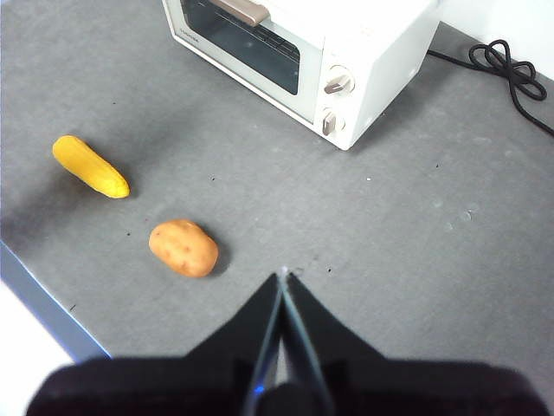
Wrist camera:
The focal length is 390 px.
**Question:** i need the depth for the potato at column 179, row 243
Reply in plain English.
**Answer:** 480 millimetres, roughly.

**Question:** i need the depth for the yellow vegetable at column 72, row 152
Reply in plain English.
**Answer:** 553 millimetres, roughly.

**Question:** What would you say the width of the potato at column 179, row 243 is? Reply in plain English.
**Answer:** I'd estimate 57 millimetres.

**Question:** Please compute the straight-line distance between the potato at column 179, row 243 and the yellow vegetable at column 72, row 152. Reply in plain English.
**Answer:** Around 221 millimetres, point to point.

